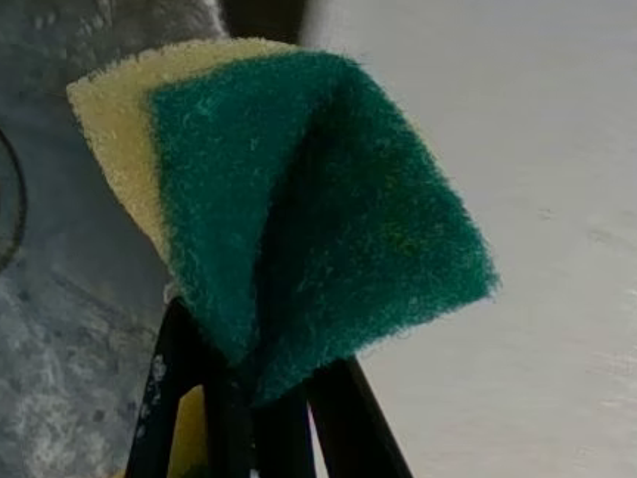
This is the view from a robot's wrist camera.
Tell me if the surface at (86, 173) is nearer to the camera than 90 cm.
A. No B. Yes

B.

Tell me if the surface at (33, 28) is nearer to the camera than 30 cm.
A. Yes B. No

B.

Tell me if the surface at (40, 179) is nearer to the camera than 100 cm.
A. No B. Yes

B.

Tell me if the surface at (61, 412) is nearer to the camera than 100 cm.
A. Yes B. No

A.

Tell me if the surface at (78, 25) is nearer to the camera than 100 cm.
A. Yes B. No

A.

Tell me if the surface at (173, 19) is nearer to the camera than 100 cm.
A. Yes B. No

A.

